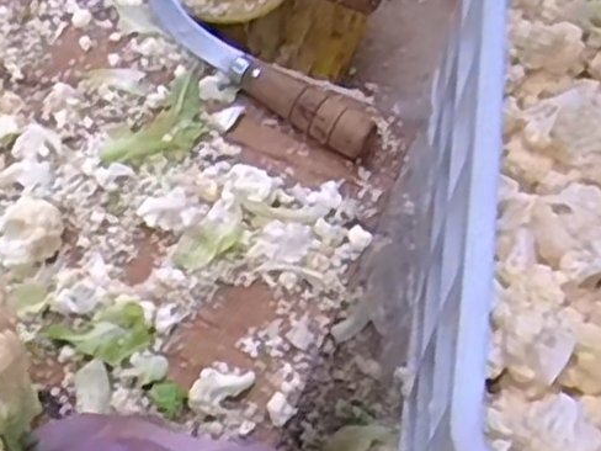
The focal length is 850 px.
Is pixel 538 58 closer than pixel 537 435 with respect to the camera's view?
No

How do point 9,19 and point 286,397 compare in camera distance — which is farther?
point 9,19

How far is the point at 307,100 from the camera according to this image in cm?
49.4

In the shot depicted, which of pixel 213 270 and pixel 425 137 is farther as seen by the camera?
pixel 425 137

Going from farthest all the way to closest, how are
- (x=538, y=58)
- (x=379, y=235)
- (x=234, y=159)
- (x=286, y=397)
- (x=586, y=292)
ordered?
(x=379, y=235), (x=538, y=58), (x=586, y=292), (x=234, y=159), (x=286, y=397)

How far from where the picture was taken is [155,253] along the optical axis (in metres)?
0.47

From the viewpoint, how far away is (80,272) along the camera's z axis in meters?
0.46

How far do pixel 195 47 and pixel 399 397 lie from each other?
0.35m

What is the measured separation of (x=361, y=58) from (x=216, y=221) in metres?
0.51

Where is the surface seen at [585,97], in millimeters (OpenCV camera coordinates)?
(226, -102, 684)

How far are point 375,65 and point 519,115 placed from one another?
0.26 m

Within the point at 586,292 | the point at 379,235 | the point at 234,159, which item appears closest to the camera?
the point at 234,159

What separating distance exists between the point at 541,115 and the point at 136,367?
1.315 ft

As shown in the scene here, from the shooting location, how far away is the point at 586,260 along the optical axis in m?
0.60

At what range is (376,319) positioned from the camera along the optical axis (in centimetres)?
74.9

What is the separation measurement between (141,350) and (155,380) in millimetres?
18

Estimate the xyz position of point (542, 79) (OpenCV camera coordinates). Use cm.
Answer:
(20.0, -12.1, 71.1)

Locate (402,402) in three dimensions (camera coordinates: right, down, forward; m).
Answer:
(0.083, 0.144, 0.722)

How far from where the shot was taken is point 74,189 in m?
0.48

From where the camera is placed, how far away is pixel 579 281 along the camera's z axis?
0.60m

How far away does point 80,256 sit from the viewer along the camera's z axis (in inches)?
18.17

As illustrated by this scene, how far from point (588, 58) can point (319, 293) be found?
0.42 m

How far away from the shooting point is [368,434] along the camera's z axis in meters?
0.71
